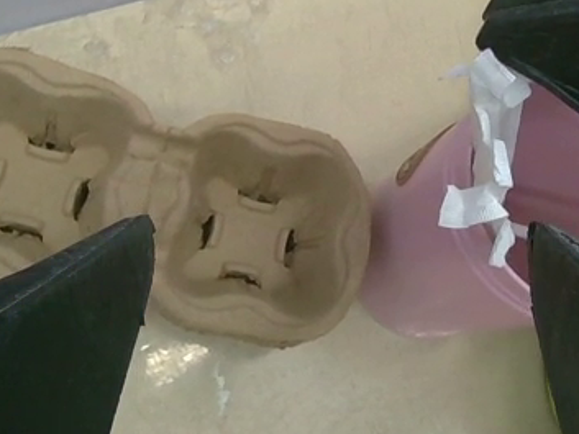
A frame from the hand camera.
Q: left or right for the pink cup at pixel (428, 264)
Tell me briefly.
A: The answer is right.
Q: Estimate how much forward motion is left before the fingertips draw level with the cardboard cup carrier at pixel (117, 190). Tell me briefly.
A: I'd say 9.1 centimetres.
Q: Along the approach direction, how far is the pink cup at pixel (428, 264) past the fingertips? Tell me briefly.
A: Still 7.0 centimetres.
Q: Left/right offset of the cardboard cup carrier at pixel (117, 190) with respect to the end effector? Tell me briefly.
A: 10.6 centimetres to the left, roughly.
